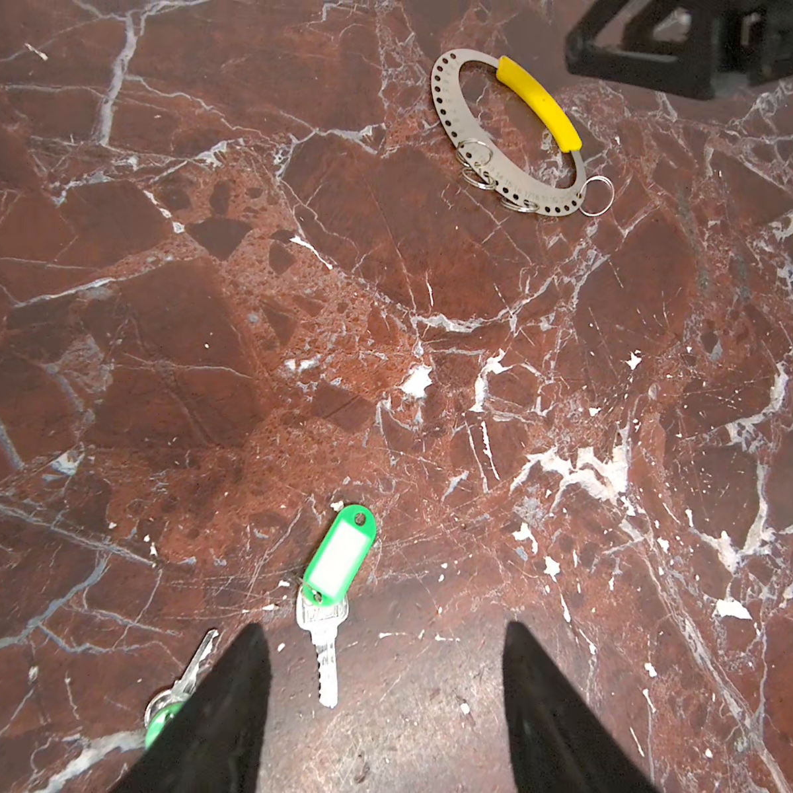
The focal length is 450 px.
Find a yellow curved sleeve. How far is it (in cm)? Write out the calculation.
Pixel: (512, 73)
Opposite edges: (499, 59), (579, 149)
Apparent span = sqrt((579 - 499)**2 + (149 - 59)**2) = 120 px
True span ~ 8.1 cm
Depth = focal length * true span / apparent span = 450 * 8.1 / 120 = 30.4 cm
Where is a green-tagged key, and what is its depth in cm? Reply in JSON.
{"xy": [353, 532], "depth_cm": 22.3}
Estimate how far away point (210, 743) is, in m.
0.07
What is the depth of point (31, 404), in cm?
20.0
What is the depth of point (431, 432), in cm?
25.0
